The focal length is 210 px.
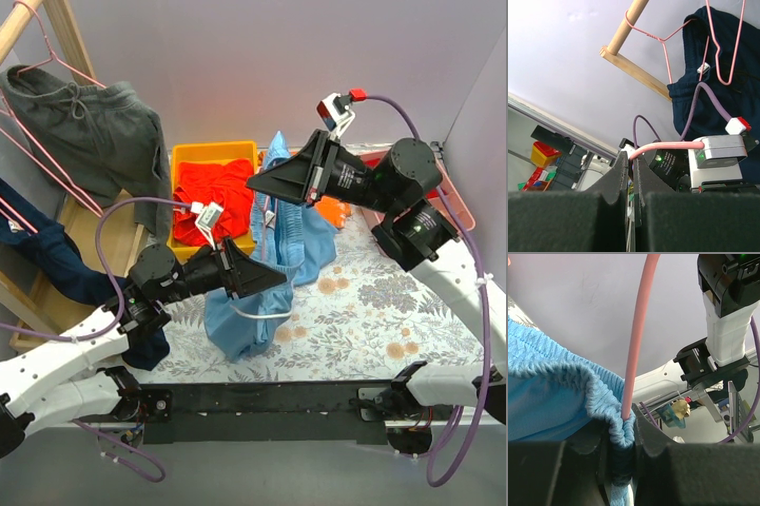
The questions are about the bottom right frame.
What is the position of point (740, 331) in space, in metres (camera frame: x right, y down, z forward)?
(0.167, -0.077, 0.329)

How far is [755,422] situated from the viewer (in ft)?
9.365

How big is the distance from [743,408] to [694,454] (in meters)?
0.815

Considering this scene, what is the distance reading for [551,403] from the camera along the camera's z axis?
0.146 meters

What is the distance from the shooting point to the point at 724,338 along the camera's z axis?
33.8 cm

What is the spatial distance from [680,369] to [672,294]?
28.8 centimetres

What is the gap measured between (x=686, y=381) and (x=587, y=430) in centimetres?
38.9

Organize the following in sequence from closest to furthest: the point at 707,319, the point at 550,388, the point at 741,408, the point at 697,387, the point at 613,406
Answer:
the point at 613,406 → the point at 550,388 → the point at 707,319 → the point at 697,387 → the point at 741,408

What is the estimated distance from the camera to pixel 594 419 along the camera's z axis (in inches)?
4.10

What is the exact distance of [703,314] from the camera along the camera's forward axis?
662 mm

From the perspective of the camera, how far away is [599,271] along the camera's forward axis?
0.599 metres

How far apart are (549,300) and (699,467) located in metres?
0.724

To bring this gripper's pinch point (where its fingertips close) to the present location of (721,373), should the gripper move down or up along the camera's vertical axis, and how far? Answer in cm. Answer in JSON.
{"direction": "up", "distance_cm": 3.2}

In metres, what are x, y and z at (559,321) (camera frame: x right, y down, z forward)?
(-0.252, -0.197, 0.680)

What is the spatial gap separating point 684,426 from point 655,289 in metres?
0.747

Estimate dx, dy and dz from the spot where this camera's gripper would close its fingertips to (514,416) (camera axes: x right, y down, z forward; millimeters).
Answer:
(-83, 9, 4)

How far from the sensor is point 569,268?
59.4 cm

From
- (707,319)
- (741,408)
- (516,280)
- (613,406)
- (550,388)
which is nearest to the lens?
(613,406)

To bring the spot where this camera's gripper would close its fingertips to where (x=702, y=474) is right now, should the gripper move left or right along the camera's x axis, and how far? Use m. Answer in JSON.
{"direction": "right", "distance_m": 0.019}

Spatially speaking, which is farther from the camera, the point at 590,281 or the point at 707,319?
the point at 590,281

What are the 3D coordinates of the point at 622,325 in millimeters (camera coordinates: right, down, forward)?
(-38, -181, 687)

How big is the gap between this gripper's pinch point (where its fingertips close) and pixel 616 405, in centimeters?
3.4

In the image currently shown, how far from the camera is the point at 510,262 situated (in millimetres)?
532

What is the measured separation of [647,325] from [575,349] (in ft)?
0.884

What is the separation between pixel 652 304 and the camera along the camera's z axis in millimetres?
646
